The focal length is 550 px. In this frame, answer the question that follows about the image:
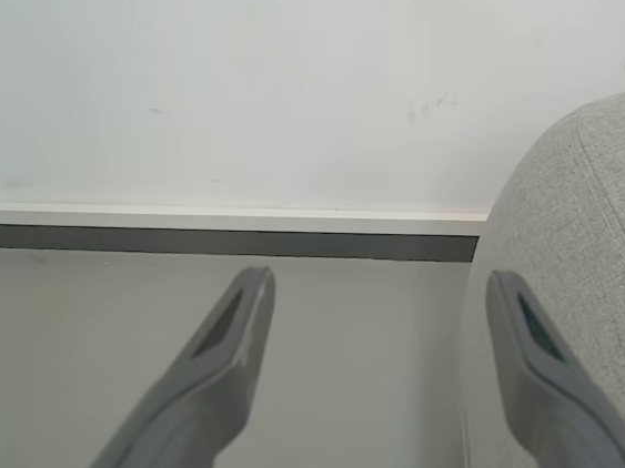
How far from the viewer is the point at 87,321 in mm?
650

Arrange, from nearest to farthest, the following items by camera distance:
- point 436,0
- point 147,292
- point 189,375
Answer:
1. point 189,375
2. point 436,0
3. point 147,292

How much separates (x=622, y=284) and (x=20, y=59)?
61.5cm

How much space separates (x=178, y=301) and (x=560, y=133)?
0.495m

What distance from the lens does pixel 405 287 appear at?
2.129ft

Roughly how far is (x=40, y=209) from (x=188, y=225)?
0.185 m

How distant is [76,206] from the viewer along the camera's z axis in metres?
0.707

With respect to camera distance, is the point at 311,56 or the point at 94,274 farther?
the point at 94,274

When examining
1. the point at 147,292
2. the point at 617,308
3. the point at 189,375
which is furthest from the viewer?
the point at 147,292

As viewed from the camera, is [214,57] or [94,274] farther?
[94,274]

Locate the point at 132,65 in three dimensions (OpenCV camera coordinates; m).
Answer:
(-0.182, -0.172, 0.584)

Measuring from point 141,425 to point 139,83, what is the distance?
0.571 m

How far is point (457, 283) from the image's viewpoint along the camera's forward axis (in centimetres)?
64.4

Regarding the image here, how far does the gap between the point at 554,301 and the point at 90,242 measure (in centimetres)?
64.5

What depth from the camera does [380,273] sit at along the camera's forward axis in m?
0.671

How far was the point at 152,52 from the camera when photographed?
0.571 metres

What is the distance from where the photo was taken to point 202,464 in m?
0.079

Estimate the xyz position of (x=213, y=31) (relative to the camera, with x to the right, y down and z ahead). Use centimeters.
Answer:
(-9.5, -19.7, 54.7)

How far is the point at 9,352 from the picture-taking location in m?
0.623

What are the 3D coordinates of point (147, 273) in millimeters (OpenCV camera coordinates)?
(-205, 49, 706)

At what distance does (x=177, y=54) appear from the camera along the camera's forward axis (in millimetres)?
568

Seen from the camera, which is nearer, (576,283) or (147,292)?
(576,283)

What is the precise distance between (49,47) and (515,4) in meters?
0.461
